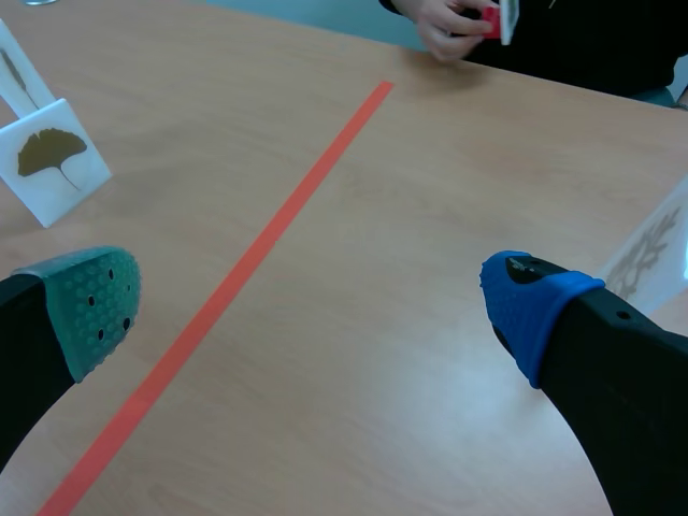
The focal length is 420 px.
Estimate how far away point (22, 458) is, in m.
0.30
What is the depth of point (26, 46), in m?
0.65
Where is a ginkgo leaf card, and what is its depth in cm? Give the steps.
Position in the image: (52, 160)
Opposite edges: (21, 118), (75, 205)
Apparent span = sqrt((75 - 21)^2 + (205 - 118)^2) = 102 px
True span: about 10.0 cm
Distance from the camera = focal length * true span / apparent span = 420 * 10.0 / 102 = 41.2 cm
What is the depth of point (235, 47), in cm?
64.0
